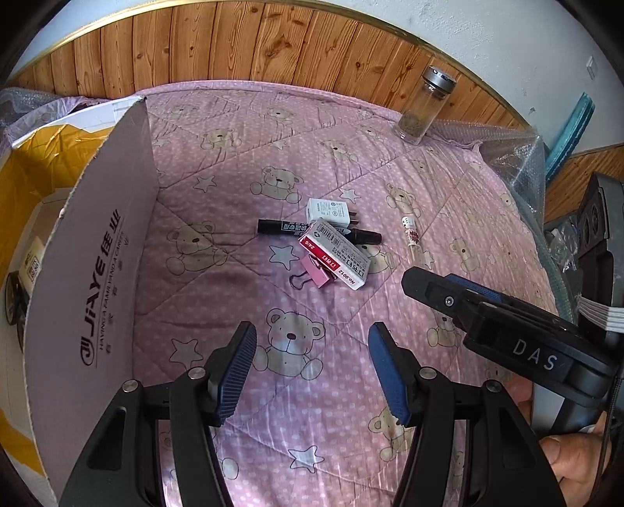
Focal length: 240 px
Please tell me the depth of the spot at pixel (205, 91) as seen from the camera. Close to 36.2 centimetres.
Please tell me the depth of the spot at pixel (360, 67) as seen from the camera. Close to 37.7 centimetres.
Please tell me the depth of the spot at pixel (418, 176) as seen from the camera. Close to 36.6 centimetres.
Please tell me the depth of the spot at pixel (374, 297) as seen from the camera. Close to 23.5 centimetres.
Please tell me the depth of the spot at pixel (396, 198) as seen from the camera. Close to 32.2 centimetres.
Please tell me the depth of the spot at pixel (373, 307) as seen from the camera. Close to 22.8 centimetres.
